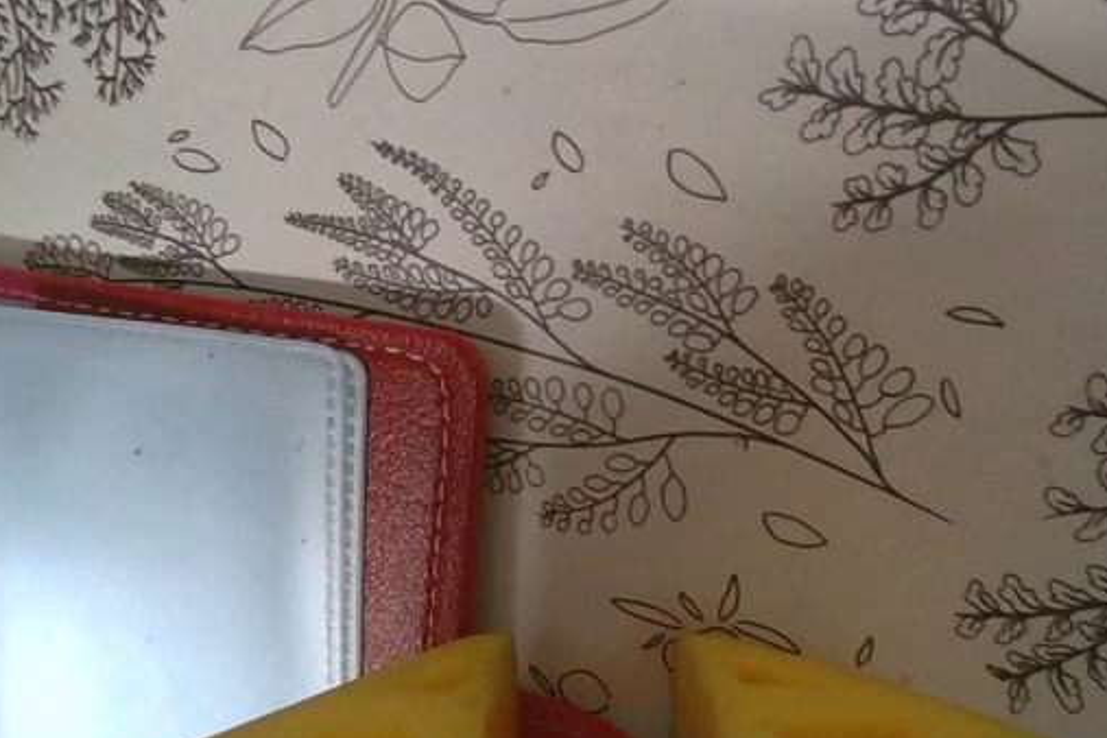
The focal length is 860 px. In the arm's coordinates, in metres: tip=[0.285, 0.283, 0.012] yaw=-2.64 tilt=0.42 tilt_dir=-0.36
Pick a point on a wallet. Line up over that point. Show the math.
Wallet: at (175, 512)
Where the gripper would land: (600, 666)
Error right in the picture ≈ -0.054 m
Error up in the picture ≈ 0.015 m
Picture right, in the arm's axes = (cos(yaw), sin(yaw)) = (cos(-2.64), sin(-2.64)) = (-0.877, -0.481)
Picture up, in the arm's axes = (-sin(yaw), cos(yaw)) = (0.481, -0.877)
Move = error right × picture right + error up × picture up = -0.054 × (-0.877, -0.481) + 0.015 × (0.481, -0.877) = (0.055, 0.013) m
New position = tip + move = (0.285, 0.283) + (0.055, 0.013) = (0.340, 0.296) m
Distance to move = √(0.055² + 0.013²) = 0.057 m
Lined up before the move (within 0.02 m)? 0.057 ≥ 0.02, so no
